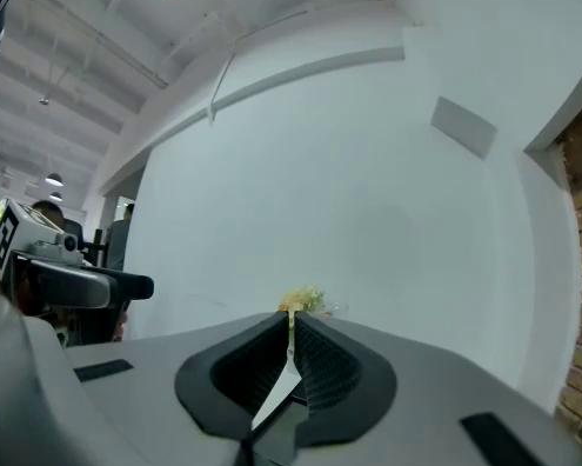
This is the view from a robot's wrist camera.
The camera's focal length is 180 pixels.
> What's farther from the viewpoint: the spot near <301, 300> or point <343, 280>?
Point <343, 280>.
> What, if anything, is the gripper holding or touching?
The gripper appears to be holding a pale, pointed, blade-like object between its black fingers.
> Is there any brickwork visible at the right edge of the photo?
Yes, brickwork is visible at the right edge.
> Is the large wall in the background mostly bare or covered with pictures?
Mostly bare
